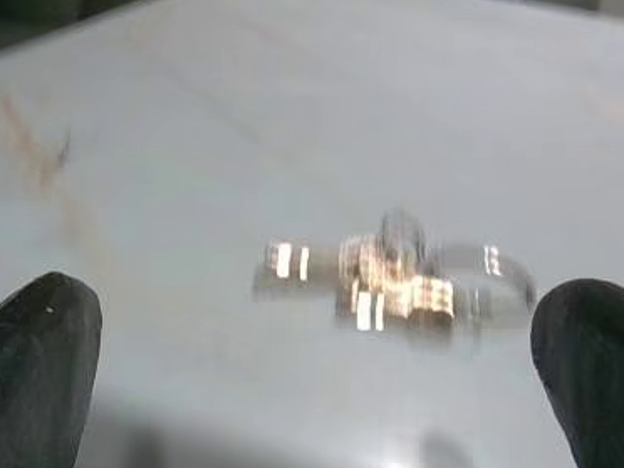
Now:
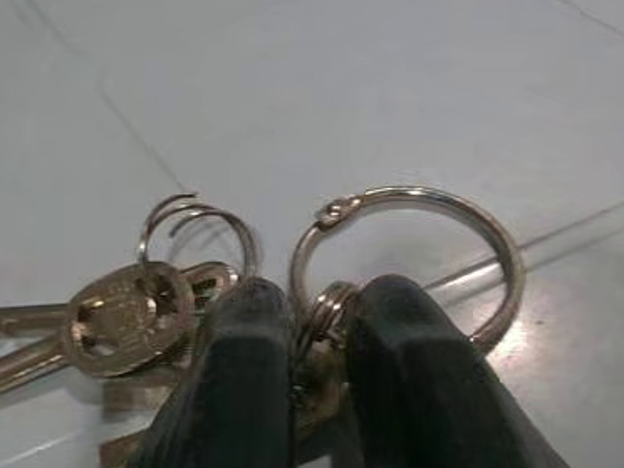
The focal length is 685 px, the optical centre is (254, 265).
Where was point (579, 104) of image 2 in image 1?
[551, 244]
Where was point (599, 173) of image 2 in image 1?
[563, 271]
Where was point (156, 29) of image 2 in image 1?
[318, 168]
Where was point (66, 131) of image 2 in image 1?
[282, 204]
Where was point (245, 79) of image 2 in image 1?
[378, 201]
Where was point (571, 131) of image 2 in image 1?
[548, 253]
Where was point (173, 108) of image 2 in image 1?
[342, 205]
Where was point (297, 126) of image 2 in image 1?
[414, 226]
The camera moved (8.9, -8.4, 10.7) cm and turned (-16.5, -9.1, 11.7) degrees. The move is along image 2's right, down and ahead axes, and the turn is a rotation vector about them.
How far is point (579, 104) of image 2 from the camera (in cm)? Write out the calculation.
Same point in image 1: (551, 244)
Lens distortion: small
Corrected for the turn = (551, 244) rotated by (16.5, 9.1, -11.7) degrees = (683, -56)
Parallax in y = -56 - 104 = -160 px
Pixels from centre = -56 - 265 = -321 px
Depth = (focal length × move down - pixels from centre × move ahead) / parallax = (685 × (-8.4) - (-321) × 10.7) / (-160) = (-5754 - (-3434.7)) / (-160) = -2319.3 / (-160) = 14.5 cm
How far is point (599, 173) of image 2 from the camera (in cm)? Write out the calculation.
Same point in image 1: (563, 271)
Lens distortion: small
Corrected for the turn = (563, 271) rotated by (16.5, 9.1, -11.7) degrees = (700, -26)
Parallax in y = -26 - 173 = -199 px
Pixels from centre = -26 - 265 = -291 px
Depth = (focal length × move down - pixels from centre × move ahead) / parallax = (685 × (-8.4) - (-291) × 10.7) / (-199) = (-5754 - (-3113.7)) / (-199) = -2640.3 / (-199) = 13.3 cm
